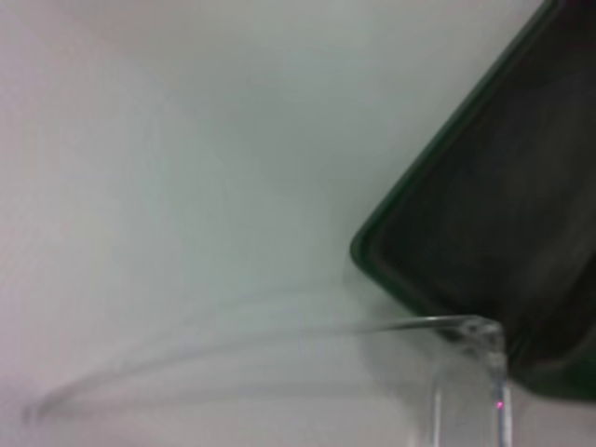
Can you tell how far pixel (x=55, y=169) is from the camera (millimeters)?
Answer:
Its depth is about 218 millimeters.
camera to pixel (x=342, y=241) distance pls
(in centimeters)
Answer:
23.3 centimeters.
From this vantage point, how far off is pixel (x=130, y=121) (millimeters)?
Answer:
225 millimeters from the camera.
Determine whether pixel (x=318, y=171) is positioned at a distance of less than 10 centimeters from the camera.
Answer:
No
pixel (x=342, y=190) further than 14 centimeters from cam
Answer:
Yes
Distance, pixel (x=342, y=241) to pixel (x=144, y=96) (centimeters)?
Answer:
Approximately 9.9 centimeters.
